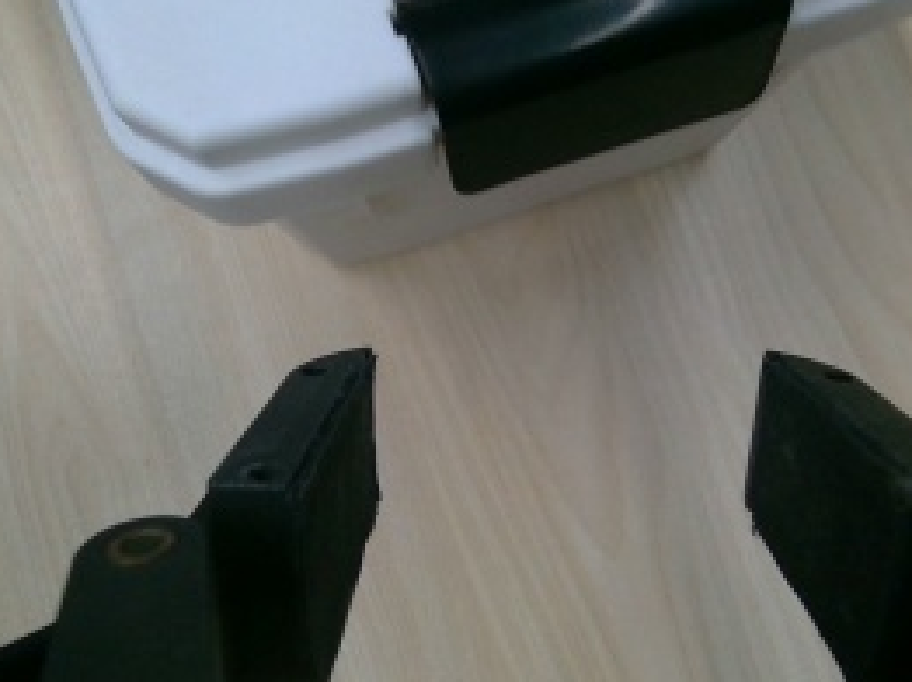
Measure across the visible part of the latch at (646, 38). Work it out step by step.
True size ≈ 6.8 cm
Edges: (425, 98), (791, 0)
Apparent size = √((791 - 425)² + (98 - 0)²) = 379 px
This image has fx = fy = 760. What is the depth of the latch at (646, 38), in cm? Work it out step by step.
Distance from the camera = focal length · true size / apparent size = 760 · 6.8 / 379 = 13.6 cm
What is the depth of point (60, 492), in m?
0.259
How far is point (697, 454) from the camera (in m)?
0.269
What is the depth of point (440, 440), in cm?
26.6
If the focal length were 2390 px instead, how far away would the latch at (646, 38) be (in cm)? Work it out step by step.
Distance from the camera = focal length · true size / apparent size = 2390 · 6.8 / 379 = 42.9 cm
